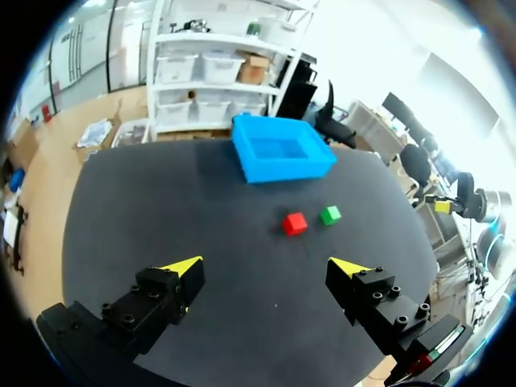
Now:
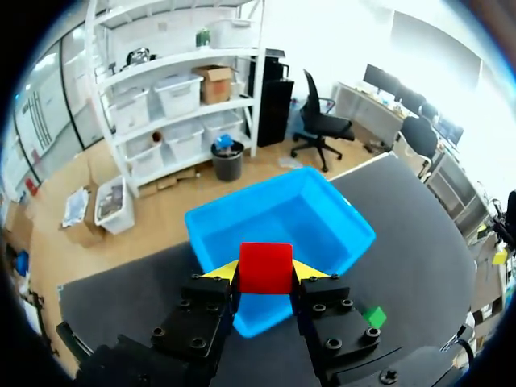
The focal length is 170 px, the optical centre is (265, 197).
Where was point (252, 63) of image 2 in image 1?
[287, 61]
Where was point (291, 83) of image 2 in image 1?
[314, 87]
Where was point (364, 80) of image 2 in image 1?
[383, 105]
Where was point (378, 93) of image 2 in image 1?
[392, 119]
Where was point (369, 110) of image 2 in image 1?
[379, 133]
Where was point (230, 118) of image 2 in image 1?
[255, 100]
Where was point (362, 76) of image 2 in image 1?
[381, 102]
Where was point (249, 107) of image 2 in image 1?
[273, 96]
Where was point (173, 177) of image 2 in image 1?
[191, 134]
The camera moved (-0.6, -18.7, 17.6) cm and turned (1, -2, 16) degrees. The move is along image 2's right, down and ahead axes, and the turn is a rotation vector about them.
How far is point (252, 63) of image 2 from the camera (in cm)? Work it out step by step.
Match in image 1: (287, 61)
Lens distortion: too large to triangulate
Estimated depth ~ 120.8 cm
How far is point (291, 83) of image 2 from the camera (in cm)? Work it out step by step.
Match in image 1: (314, 87)
Lens distortion: too large to triangulate
Estimated depth ~ 127.4 cm
